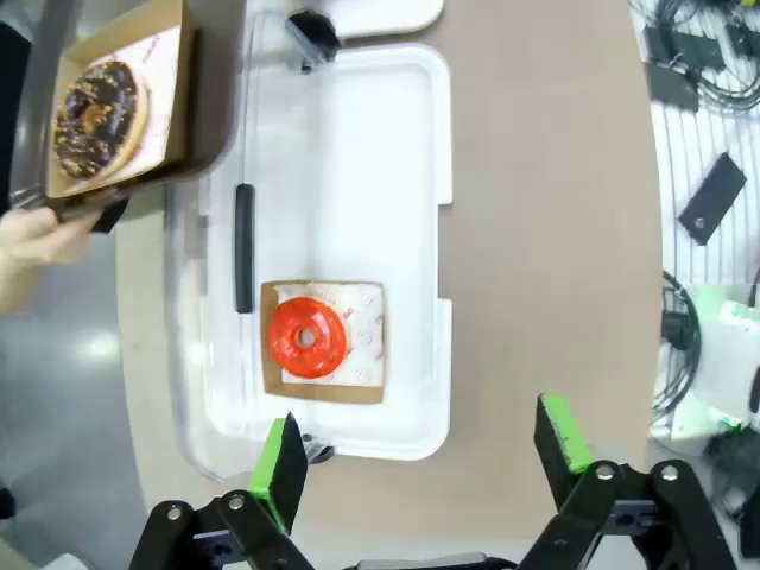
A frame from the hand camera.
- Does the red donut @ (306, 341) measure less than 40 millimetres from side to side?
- No
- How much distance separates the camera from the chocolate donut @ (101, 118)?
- 252 millimetres
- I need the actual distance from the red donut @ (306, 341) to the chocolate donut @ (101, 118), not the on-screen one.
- 311 millimetres
